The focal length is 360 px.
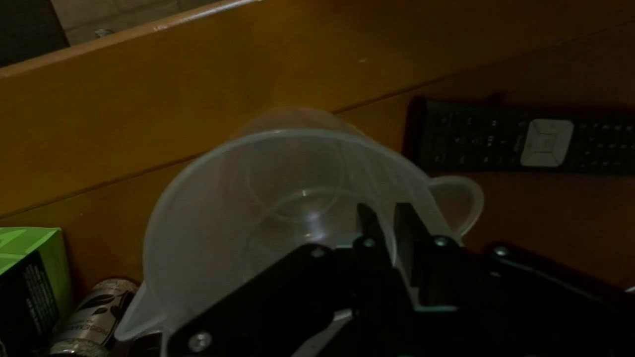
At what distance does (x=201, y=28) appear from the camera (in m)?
0.23

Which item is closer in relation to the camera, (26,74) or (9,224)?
(26,74)

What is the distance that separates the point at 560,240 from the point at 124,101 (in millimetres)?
359

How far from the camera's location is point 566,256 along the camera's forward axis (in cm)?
32.4

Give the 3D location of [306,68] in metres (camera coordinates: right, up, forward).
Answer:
(-0.009, 0.074, 0.240)

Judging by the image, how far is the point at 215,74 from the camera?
234mm

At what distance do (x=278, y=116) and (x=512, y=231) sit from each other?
21.8 centimetres

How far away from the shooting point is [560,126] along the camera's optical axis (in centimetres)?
24.8

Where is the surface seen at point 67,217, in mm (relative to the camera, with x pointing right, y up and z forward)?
(-177, -27, 256)

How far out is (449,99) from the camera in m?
0.26

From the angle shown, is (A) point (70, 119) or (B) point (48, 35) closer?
(A) point (70, 119)

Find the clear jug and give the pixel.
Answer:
[199, 233]

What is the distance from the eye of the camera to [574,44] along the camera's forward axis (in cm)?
25.7

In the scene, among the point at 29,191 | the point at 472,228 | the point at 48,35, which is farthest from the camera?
the point at 48,35

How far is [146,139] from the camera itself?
9.59 inches

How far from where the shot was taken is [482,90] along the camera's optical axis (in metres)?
0.26

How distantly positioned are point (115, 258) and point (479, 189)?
0.920 feet

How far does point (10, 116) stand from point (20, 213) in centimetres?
6.7
